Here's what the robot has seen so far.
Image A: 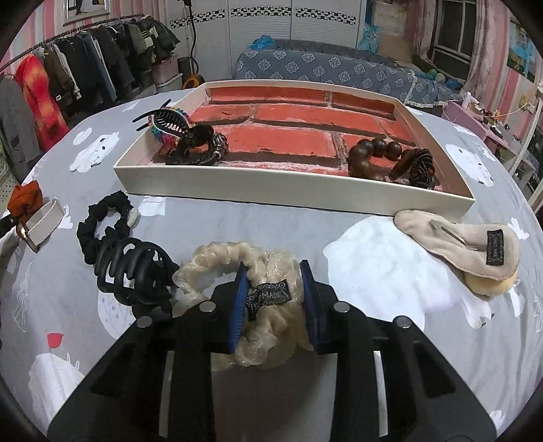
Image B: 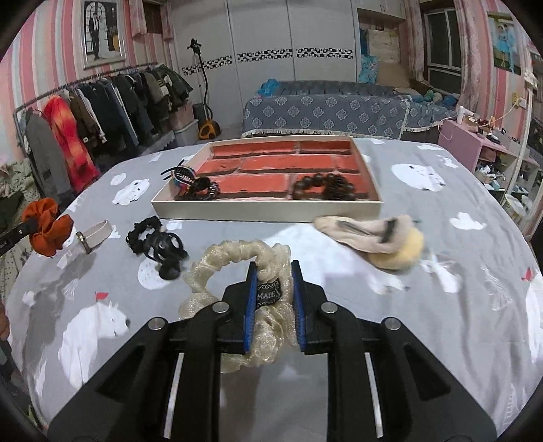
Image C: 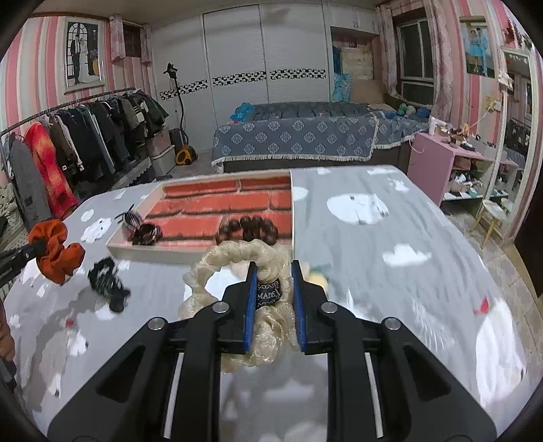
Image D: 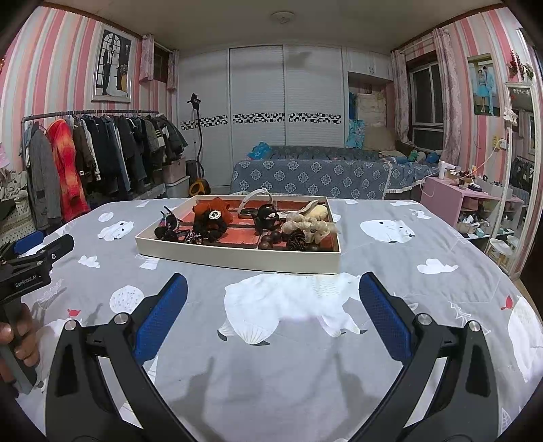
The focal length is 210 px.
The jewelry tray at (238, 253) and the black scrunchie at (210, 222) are 5.1 inches apart.
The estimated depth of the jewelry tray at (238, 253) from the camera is 10.7 inches.
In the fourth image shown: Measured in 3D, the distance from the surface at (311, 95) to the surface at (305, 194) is 93.9 inches.
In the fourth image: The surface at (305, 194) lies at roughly 63.6 inches from the camera.
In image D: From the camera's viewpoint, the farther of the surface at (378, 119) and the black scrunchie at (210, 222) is the surface at (378, 119).
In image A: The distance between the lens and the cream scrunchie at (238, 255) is 4.4 inches.
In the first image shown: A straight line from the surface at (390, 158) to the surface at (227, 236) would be 7.4 inches long.
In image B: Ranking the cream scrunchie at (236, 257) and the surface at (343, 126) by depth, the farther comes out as the surface at (343, 126).
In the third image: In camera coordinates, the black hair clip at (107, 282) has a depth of 8.3 inches.
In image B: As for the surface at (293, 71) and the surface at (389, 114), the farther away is the surface at (293, 71).
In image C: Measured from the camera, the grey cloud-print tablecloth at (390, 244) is 10.7 inches away.
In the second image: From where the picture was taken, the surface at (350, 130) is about 55.7 inches away.
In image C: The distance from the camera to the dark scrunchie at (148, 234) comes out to 13.2 inches.
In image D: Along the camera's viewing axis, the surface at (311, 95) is 120.4 inches out.
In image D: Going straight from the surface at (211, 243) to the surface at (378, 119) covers 154.0 inches.
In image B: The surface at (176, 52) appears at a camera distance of 98.7 inches.
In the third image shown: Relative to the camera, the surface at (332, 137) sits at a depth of 57.9 inches.
